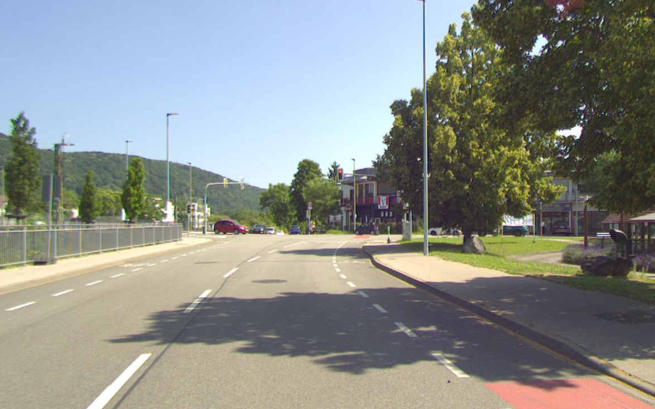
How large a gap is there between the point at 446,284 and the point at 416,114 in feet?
53.4

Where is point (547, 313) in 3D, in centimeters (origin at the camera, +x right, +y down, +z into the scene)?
(326, 155, 787)

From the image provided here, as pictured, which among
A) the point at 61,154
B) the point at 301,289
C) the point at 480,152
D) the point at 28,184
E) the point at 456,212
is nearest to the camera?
the point at 301,289

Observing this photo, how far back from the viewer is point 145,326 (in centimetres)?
814

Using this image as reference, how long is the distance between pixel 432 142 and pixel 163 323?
20421 mm

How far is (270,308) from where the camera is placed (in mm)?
9560

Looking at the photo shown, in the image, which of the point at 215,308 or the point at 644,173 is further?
the point at 215,308

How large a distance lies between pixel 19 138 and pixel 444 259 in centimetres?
1664

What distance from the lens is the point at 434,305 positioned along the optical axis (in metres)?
9.86

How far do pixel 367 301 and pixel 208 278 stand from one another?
599 cm

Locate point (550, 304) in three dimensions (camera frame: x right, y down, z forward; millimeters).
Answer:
(3615, 1555, 8616)

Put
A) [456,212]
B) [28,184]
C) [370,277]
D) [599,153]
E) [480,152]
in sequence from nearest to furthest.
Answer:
[599,153]
[370,277]
[28,184]
[480,152]
[456,212]

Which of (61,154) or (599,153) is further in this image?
(61,154)

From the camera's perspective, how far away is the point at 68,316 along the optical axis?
938cm

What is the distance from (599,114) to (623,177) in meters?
1.54

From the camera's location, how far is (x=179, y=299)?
35.9ft

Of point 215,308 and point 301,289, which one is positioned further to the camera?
point 301,289

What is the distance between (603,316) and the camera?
7.49 meters

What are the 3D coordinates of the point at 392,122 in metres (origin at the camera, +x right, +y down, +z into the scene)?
(3.21, -3.81, 26.84)

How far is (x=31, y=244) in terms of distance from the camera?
66.3 ft

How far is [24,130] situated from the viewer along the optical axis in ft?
75.6

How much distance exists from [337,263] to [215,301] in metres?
9.42

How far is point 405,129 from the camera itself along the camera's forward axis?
2690 centimetres
